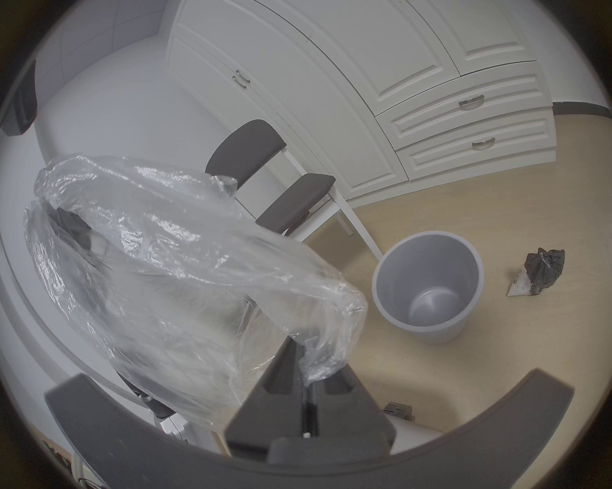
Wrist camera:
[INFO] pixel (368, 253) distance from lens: 75.4 centimetres
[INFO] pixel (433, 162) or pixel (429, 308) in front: Pixel (429, 308)
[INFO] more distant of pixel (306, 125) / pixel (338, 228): Pixel (338, 228)
